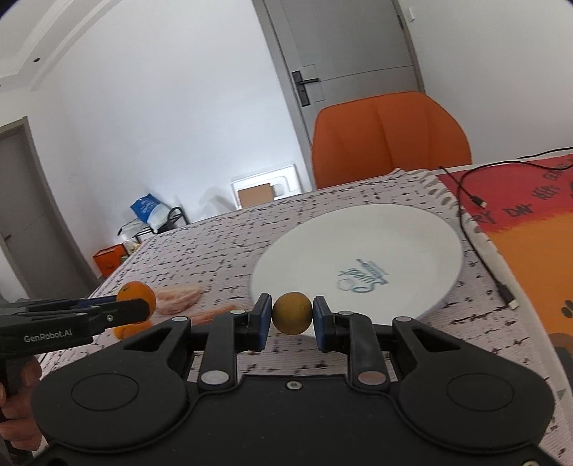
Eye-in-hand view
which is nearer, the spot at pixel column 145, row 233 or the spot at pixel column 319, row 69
I'd say the spot at pixel column 319, row 69.
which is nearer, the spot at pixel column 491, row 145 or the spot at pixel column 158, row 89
I'd say the spot at pixel column 491, row 145.
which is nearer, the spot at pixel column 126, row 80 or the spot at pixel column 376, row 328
I'd say the spot at pixel column 376, row 328.
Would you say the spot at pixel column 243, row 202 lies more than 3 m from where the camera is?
no
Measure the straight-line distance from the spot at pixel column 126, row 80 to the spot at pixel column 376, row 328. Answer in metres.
I get 2.22 m.
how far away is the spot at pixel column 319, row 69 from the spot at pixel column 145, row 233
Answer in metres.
Estimated: 1.74 m.
